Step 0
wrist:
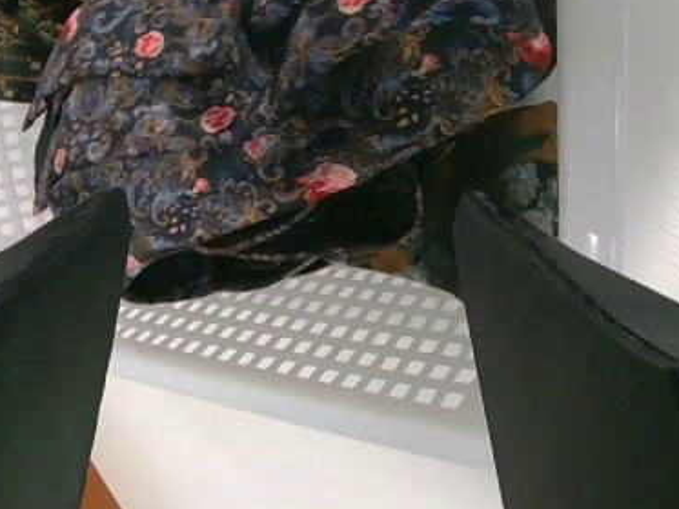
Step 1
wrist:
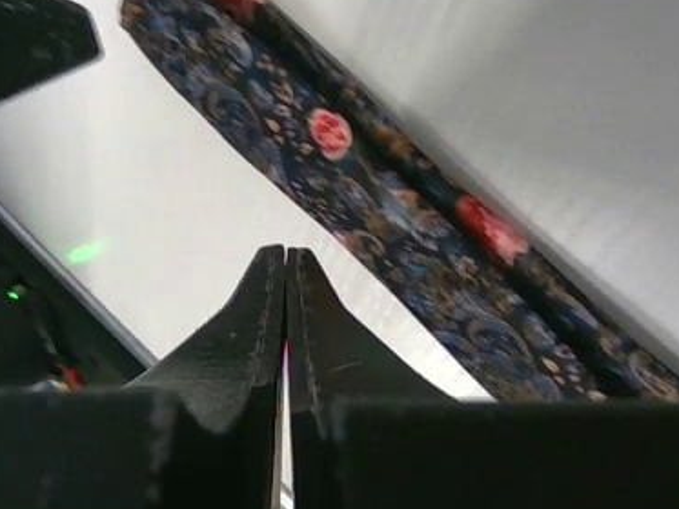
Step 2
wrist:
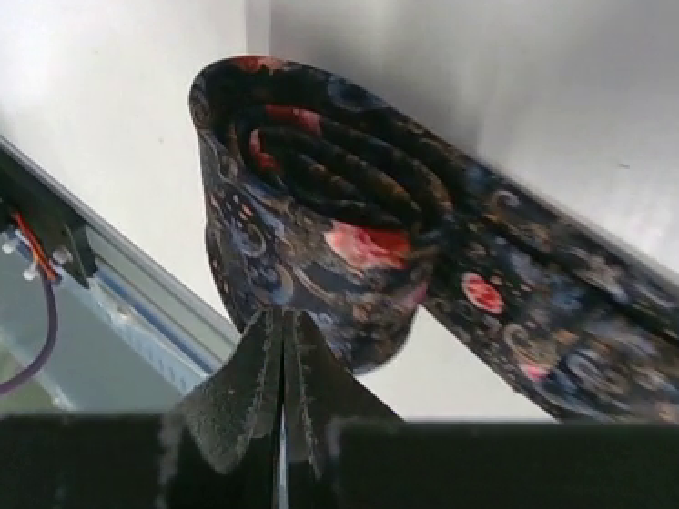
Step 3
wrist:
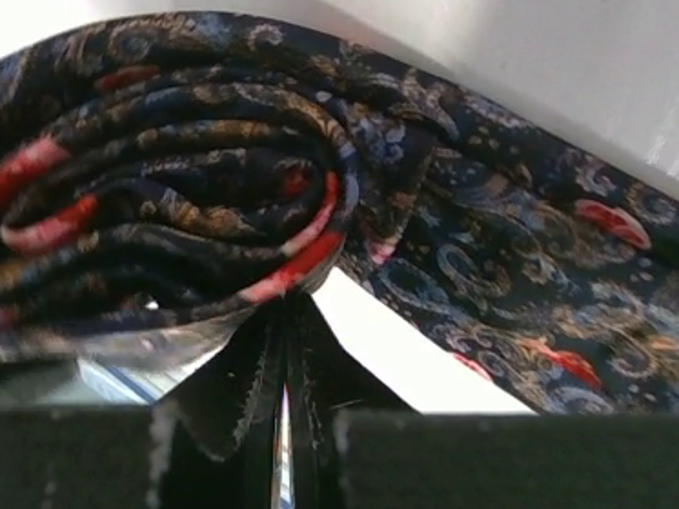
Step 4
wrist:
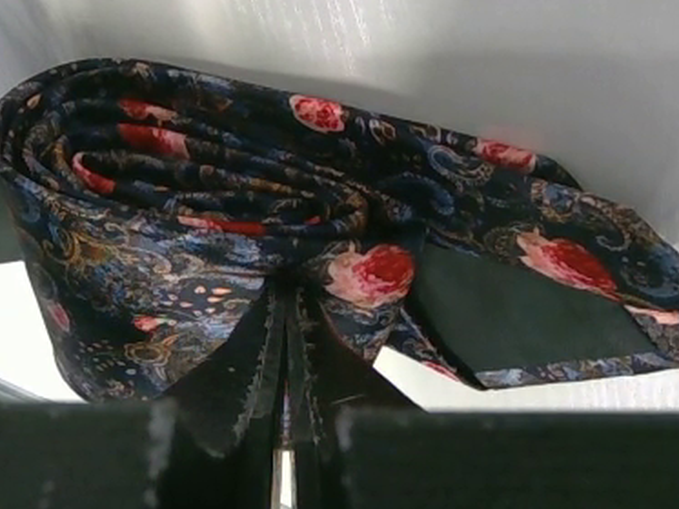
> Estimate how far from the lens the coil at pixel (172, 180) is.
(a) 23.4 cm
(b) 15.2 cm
(b) 15.2 cm
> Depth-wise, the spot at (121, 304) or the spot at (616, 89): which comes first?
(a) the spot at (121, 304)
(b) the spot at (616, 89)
(b) the spot at (616, 89)
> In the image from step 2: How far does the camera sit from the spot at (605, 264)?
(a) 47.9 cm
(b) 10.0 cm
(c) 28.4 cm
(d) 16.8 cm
(d) 16.8 cm
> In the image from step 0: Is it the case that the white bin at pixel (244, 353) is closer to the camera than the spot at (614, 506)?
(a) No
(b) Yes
(a) No
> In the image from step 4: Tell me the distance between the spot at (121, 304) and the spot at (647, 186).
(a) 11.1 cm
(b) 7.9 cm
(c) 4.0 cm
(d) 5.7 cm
(a) 11.1 cm
